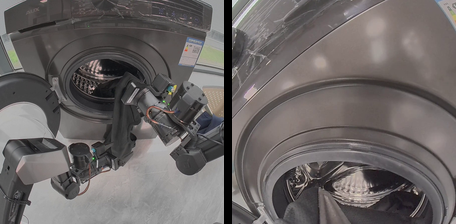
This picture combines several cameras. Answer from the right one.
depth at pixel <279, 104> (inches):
6
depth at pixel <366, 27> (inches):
4
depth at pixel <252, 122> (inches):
6
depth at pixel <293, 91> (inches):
5
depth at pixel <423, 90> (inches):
5
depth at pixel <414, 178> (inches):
5
